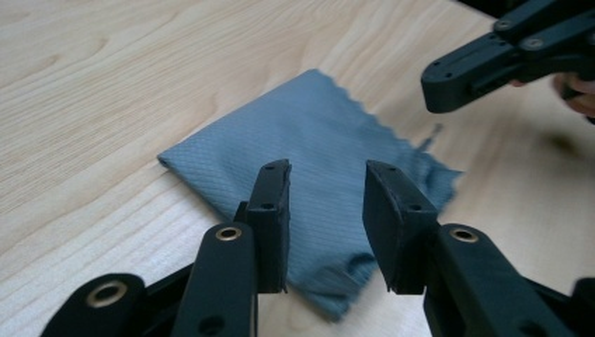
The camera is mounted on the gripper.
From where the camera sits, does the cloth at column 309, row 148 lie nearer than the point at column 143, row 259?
no

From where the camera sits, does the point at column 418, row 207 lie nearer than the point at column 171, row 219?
yes

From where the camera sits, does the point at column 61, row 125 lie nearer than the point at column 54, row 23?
yes

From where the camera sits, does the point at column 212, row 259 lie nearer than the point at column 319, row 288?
yes

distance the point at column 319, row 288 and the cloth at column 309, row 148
8.4 cm

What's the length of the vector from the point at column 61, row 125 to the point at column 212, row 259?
16.4 cm

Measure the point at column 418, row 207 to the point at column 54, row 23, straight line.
28.0 cm

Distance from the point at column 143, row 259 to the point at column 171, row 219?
2.1 cm

